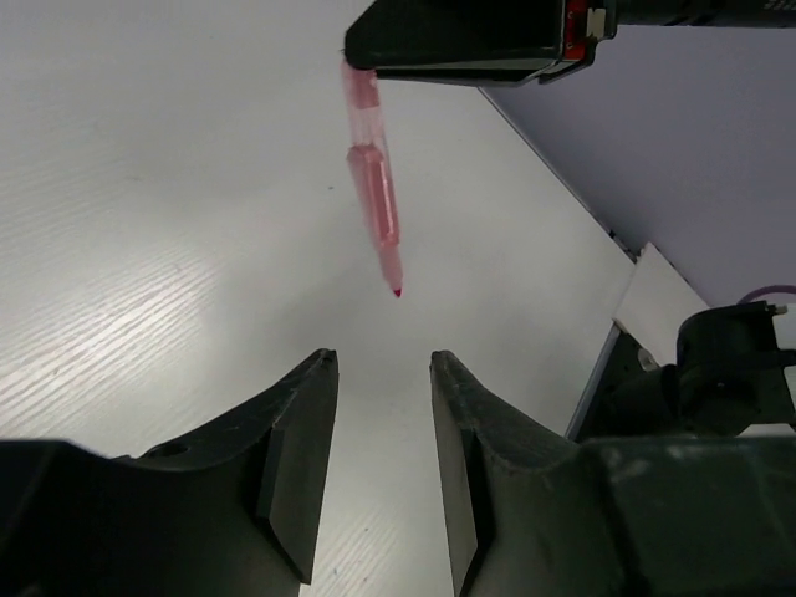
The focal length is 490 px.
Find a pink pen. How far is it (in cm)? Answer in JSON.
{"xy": [368, 158], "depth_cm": 20.9}
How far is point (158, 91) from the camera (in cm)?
34.1
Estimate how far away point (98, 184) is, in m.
0.289
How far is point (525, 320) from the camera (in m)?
0.442
